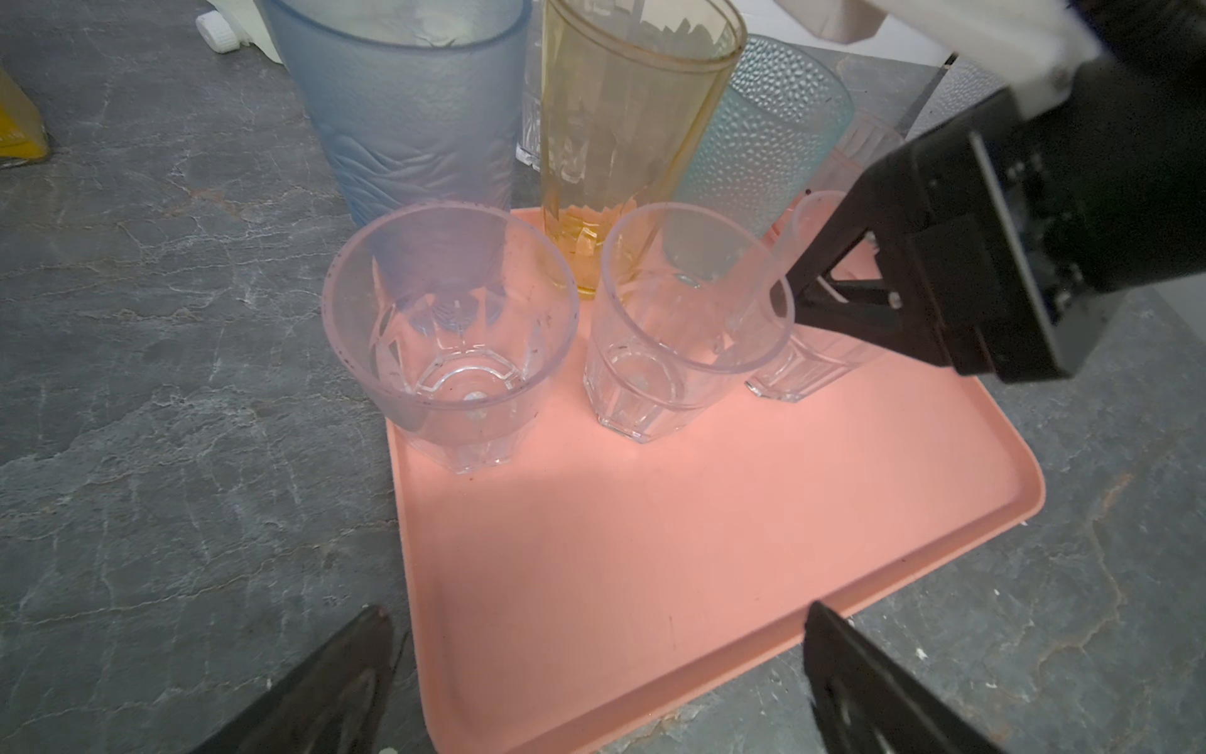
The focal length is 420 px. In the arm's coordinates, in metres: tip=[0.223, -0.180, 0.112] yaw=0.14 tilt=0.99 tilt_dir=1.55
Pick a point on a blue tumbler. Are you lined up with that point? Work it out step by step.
Blue tumbler: pixel (403, 111)
Going straight down, the gripper lands at: (538, 632)
Gap right in the picture ≈ -0.065 m
Gap up in the picture ≈ 0.132 m
Picture right, in the arm's axes = (cos(yaw), sin(yaw)) = (cos(0.14), sin(0.14)) = (0.990, 0.140)
Picture up, in the arm's axes = (-sin(yaw), cos(yaw)) = (-0.140, 0.990)
Move = gap right · picture right + gap up · picture up = -0.065 · (0.990, 0.140) + 0.132 · (-0.140, 0.990) = (-0.083, 0.122) m
New position = tip + move = (0.223, -0.180) + (-0.083, 0.122) = (0.140, -0.058) m
Length of the move = √((-0.083)² + 0.122²) = 0.148 m
Lined up (within 0.02 m)? 0.148 ≥ 0.02, so no
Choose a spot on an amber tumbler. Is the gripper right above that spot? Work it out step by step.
Amber tumbler: pixel (626, 117)
Going straight down, the gripper lands at: (538, 632)
Gap right in the picture ≈ 0.010 m
Gap up in the picture ≈ 0.164 m
Picture right, in the arm's axes = (cos(yaw), sin(yaw)) = (cos(0.14), sin(0.14)) = (0.990, 0.140)
Picture up, in the arm's axes = (-sin(yaw), cos(yaw)) = (-0.140, 0.990)
Move = gap right · picture right + gap up · picture up = 0.010 · (0.990, 0.140) + 0.164 · (-0.140, 0.990) = (-0.013, 0.164) m
New position = tip + move = (0.223, -0.180) + (-0.013, 0.164) = (0.210, -0.016) m
Length of the move = √((-0.013)² + 0.164²) = 0.165 m
Lined up (within 0.02 m)? 0.165 ≥ 0.02, so no
